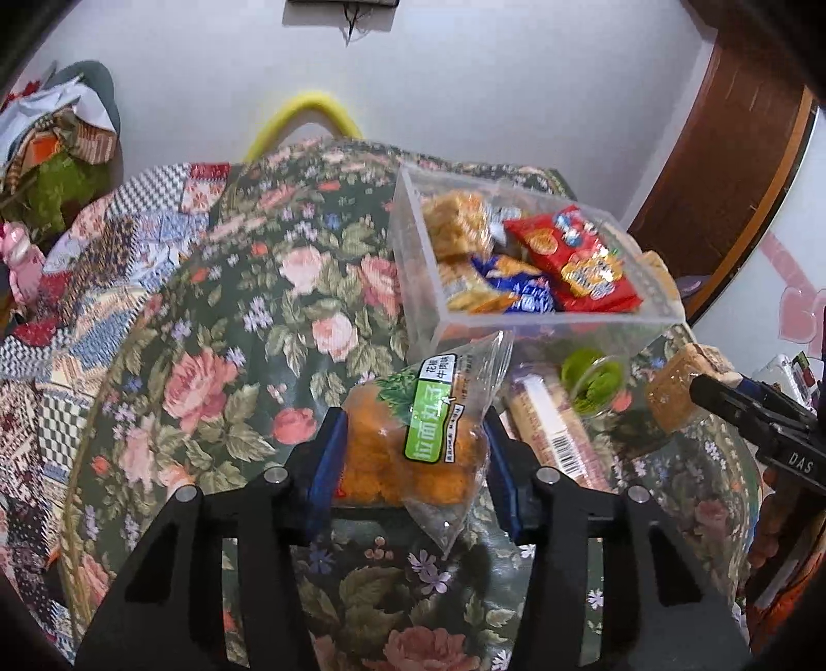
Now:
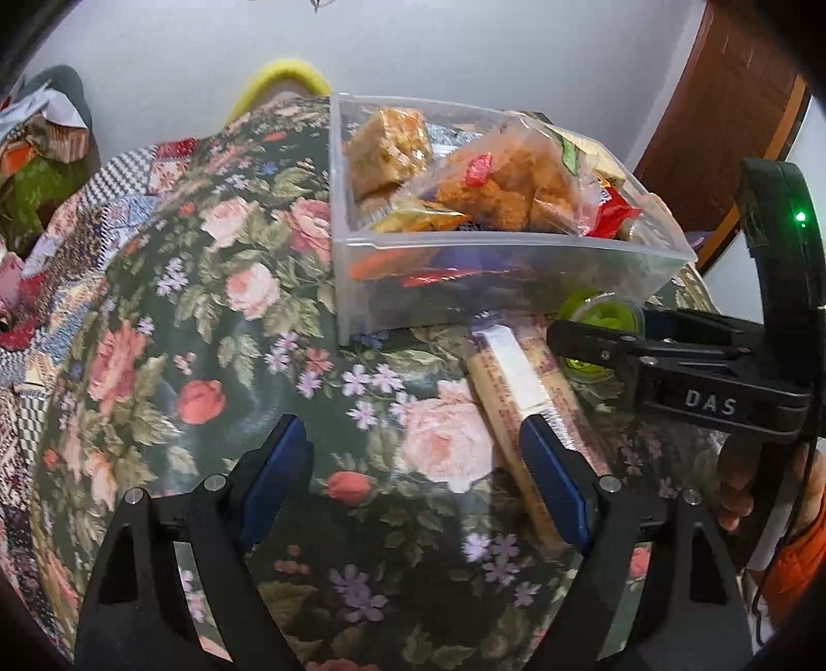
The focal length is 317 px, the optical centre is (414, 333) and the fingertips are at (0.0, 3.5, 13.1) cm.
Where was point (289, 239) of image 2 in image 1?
[362, 292]
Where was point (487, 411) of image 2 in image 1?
[521, 436]
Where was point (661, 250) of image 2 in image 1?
[655, 317]
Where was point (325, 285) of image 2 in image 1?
[395, 335]
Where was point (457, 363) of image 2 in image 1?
[500, 401]
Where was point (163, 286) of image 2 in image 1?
[250, 322]
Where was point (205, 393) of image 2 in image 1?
[298, 419]
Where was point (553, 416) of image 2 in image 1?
[568, 442]
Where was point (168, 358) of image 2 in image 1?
[260, 387]
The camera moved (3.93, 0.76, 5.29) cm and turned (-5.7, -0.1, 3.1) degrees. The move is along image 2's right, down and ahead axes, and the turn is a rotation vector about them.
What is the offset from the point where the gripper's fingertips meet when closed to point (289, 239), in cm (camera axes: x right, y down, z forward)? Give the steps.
Same point in image 1: (362, 292)
Lens distortion: too large to triangulate
Estimated depth: about 19.0 cm
Right of the camera: about -8.2 cm
Down from the camera: about -6.2 cm
From the fingertips = (right, down, depth) - fingertips = (-8.2, -6.2, 19.0) - (0.0, 3.5, 13.1) = (-8.2, -9.7, 5.9) cm
Between the fingers? no
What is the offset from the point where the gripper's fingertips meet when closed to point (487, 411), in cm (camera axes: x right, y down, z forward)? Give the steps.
Same point in image 1: (521, 436)
Lens distortion: too large to triangulate
Estimated depth: about 14.3 cm
Right of the camera: about 3.4 cm
Down from the camera: about 3.7 cm
From the fingertips = (right, down, depth) - fingertips = (3.4, 3.7, 14.3) - (0.0, 3.5, 13.1) = (3.4, 0.2, 1.2) cm
Between the fingers? maybe
